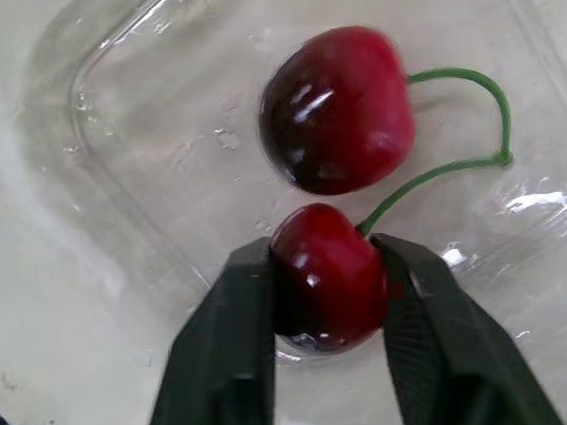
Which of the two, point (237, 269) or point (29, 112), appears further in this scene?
point (29, 112)

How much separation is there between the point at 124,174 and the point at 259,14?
0.172ft

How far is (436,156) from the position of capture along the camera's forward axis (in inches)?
4.02

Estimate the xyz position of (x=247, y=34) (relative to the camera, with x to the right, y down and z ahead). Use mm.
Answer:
(-8, -42, 97)

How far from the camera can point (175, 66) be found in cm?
10.0

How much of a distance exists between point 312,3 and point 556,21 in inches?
2.25

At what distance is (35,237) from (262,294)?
0.075m

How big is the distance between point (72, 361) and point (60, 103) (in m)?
0.075

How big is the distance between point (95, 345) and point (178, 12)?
0.095 m

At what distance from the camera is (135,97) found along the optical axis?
0.102m

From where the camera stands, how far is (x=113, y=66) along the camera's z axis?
0.100m

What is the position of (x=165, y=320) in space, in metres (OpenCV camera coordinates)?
(-0.035, 0.031, 0.120)

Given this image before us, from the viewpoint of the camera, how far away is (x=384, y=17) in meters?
0.094

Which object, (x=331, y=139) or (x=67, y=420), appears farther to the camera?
(x=67, y=420)

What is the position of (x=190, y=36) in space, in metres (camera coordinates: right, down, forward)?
(-0.022, -0.042, 0.098)

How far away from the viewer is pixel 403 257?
0.079 m

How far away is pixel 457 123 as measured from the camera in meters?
0.100

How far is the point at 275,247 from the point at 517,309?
73 millimetres

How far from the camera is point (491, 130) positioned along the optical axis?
10.1 centimetres

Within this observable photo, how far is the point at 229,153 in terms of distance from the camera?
106mm

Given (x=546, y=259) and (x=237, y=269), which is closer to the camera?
(x=237, y=269)
